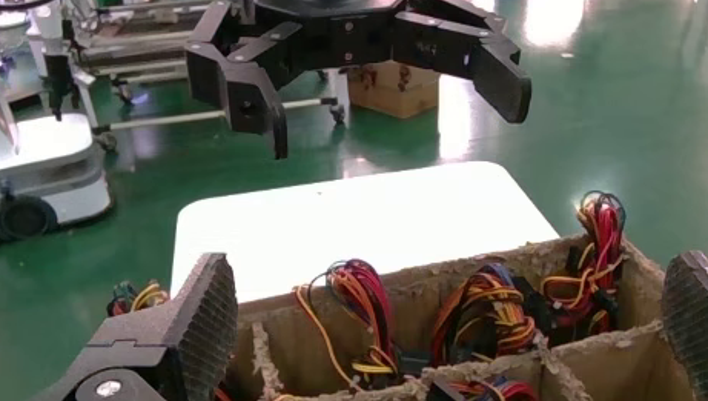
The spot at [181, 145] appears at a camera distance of 3.285 m.
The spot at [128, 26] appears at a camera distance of 3.468 m.
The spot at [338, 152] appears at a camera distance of 3.098 m.
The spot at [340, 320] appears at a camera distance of 0.486 m.
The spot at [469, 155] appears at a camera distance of 2.992 m.
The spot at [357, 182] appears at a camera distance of 1.176 m.
